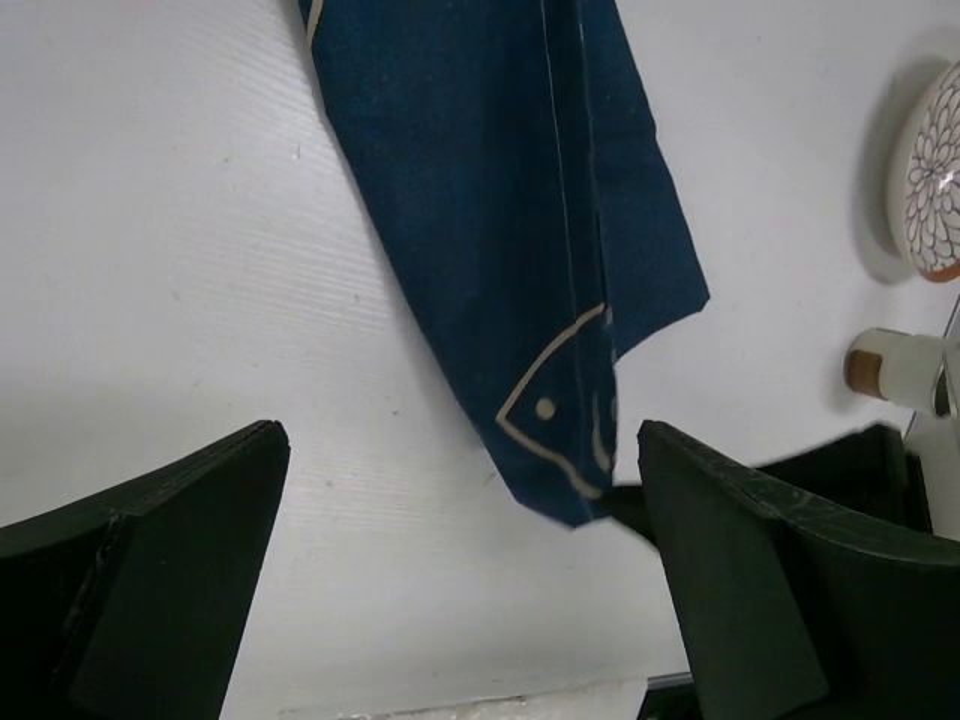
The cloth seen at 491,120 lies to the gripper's right.
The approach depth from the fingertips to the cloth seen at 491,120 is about 9.3 inches.
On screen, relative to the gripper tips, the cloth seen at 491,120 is higher.
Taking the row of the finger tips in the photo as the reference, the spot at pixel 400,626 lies below it.
